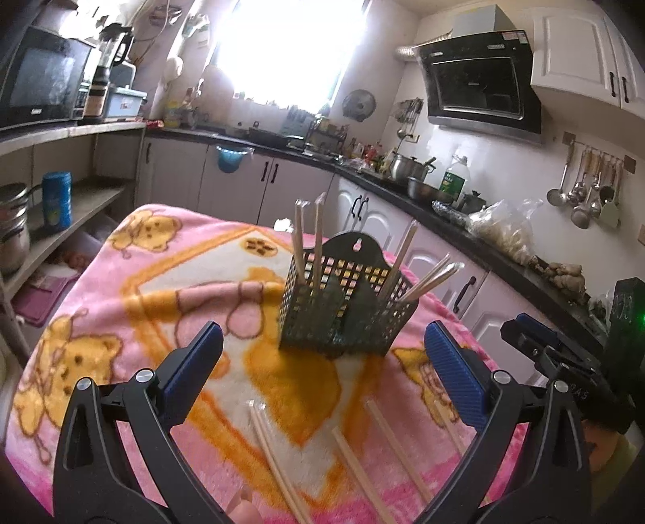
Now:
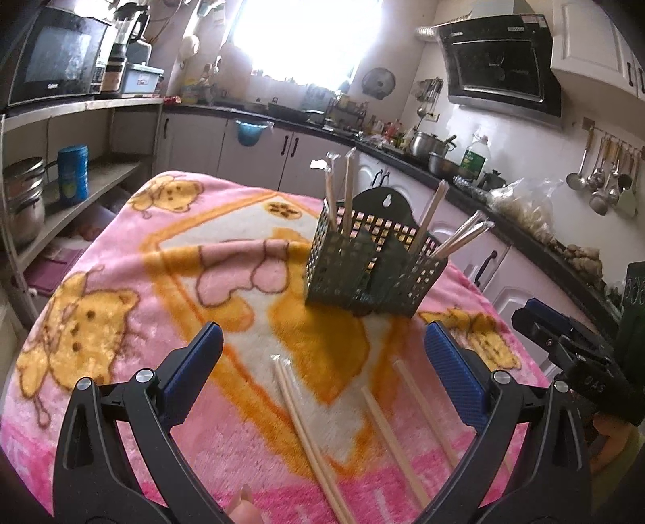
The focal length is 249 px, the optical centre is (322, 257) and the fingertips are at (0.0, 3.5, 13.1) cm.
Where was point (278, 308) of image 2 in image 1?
[253, 354]
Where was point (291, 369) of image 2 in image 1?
[265, 413]
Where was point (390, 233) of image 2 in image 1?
[361, 275]
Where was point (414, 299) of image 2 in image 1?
[387, 338]
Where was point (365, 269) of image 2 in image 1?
[335, 315]
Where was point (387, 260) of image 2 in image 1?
[357, 307]
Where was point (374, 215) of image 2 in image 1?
[345, 260]
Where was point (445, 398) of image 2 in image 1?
[417, 434]
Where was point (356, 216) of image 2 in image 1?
[326, 262]
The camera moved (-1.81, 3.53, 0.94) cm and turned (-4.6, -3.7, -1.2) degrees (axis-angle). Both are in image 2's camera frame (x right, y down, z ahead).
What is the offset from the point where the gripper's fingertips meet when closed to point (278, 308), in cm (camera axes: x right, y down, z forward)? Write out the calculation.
In image 1: (253, 354)
Lens distortion: too large to triangulate
Estimated depth ≈ 29.7 cm
Right of the camera ≈ -5.3 cm
Down from the camera ≈ 6.3 cm
From the fingertips = (right, down, depth) - fingertips = (-5.3, 6.3, 29.7) - (0.0, 3.5, 13.1) = (-5.3, 2.8, 16.6) cm
Between the fingers? no
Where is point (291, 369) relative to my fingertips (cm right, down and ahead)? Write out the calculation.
In image 1: (265, 413)
Lens distortion: too large to triangulate
Estimated depth ≈ 23.0 cm
Right of the camera ≈ -3.0 cm
Down from the camera ≈ 11.2 cm
From the fingertips = (right, down, depth) - fingertips = (-3.0, 11.2, 23.0) - (0.0, 3.5, 13.1) = (-3.0, 7.7, 9.9) cm
Between the fingers? no
